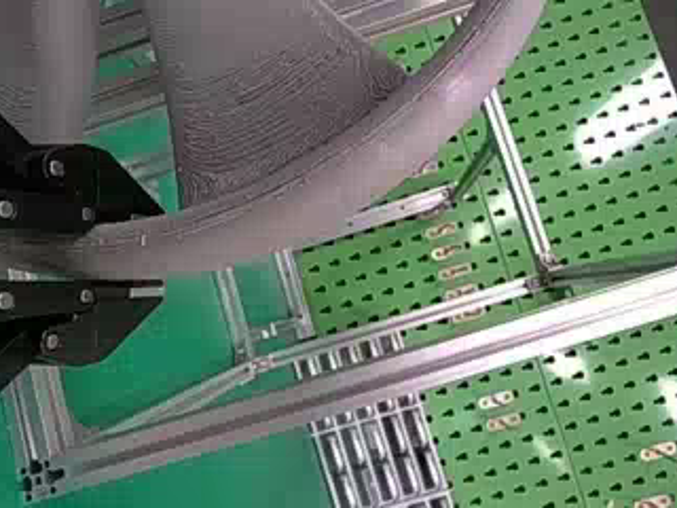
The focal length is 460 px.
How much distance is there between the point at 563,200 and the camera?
102.1 cm

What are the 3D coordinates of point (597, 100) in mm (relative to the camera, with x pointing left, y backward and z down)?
(-590, -1023, -350)

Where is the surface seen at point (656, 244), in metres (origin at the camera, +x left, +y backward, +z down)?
(-0.710, -0.997, -0.021)

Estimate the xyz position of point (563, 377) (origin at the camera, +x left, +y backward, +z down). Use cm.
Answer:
(-49.9, -99.6, 27.5)

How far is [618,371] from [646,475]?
0.234 m

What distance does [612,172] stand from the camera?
101.3 cm

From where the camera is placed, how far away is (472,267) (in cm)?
103.2

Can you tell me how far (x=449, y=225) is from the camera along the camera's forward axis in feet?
3.418

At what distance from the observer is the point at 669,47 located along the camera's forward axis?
1.024 meters

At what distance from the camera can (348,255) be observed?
1057 mm

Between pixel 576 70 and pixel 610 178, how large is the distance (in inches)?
10.23

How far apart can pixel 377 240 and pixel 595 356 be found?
1.801 feet

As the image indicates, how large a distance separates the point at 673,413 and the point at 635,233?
0.404 m

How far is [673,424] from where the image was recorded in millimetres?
969

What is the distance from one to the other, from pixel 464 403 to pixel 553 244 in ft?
1.332

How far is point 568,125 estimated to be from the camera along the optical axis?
3.374ft

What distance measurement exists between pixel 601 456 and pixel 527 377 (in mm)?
235

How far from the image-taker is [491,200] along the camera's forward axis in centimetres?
103.3

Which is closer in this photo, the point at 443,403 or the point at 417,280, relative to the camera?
the point at 443,403
